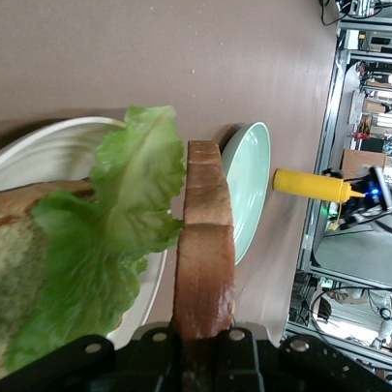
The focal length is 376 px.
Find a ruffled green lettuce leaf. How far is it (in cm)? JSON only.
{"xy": [105, 249], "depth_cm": 21.8}
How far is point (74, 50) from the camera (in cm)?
21.8
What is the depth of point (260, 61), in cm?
55.3
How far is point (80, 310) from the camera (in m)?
0.208
